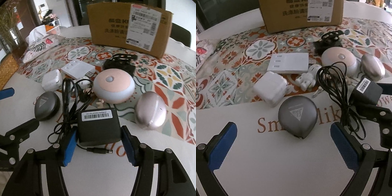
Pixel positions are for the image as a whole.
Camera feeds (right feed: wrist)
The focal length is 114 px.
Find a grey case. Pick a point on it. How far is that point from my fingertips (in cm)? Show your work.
Where the fingertips would meet: at (283, 120), depth ≈ 13.1 cm
Grey case: at (297, 115), depth ≈ 14.1 cm
Forward = object depth − fingertip depth = 14.1 − 13.1 = 1.0 cm
Right of the fingertips ≈ 1.8 cm
Down from the fingertips ≈ -0.4 cm
Straight-line distance = √(forward² + right² + down²) = √(1.0² + 1.8² + (-0.4)²) = 2.1 cm
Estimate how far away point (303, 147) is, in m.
0.144
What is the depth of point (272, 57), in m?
0.222
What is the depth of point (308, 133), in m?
0.139
